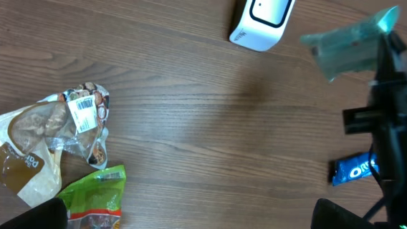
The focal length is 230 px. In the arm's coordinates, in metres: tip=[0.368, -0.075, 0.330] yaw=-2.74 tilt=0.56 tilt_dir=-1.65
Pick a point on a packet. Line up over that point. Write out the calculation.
Packet: at (349, 49)
Going straight down, the gripper lands at: (132, 154)
Offset right in the picture ≈ 0.253 m
Offset up in the picture ≈ 0.145 m
Picture right, in the arm's axes = (cos(yaw), sin(yaw)) = (cos(-2.74), sin(-2.74)) = (-0.920, -0.391)
Picture up, in the arm's axes = (-sin(yaw), cos(yaw)) = (0.391, -0.920)
Move = offset right × picture right + offset up × picture up = 0.253 × (-0.920, -0.391) + 0.145 × (0.391, -0.920) = (-0.176, -0.232) m
Target = tip + move = (0.368, -0.075) + (-0.176, -0.232) = (0.192, -0.307) m
Length of the move = √((-0.176)² + (-0.232)²) = 0.291 m
Already lined up (within 0.02 m)? 0.291 ≥ 0.02, so no
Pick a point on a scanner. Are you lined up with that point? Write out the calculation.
Scanner: at (260, 17)
Going straight down, the gripper lands at: (132, 154)
Offset right in the picture ≈ 0.215 m
Offset up in the picture ≈ 0.250 m
Picture right, in the arm's axes = (cos(yaw), sin(yaw)) = (cos(-2.74), sin(-2.74)) = (-0.920, -0.391)
Picture up, in the arm's axes = (-sin(yaw), cos(yaw)) = (0.391, -0.920)
Move = offset right × picture right + offset up × picture up = 0.215 × (-0.920, -0.391) + 0.250 × (0.391, -0.920) = (-0.100, -0.314) m
Target = tip + move = (0.368, -0.075) + (-0.100, -0.314) = (0.268, -0.389) m
Length of the move = √((-0.100)² + (-0.314)²) = 0.330 m
Lined up (within 0.02 m)? 0.330 ≥ 0.02, so no
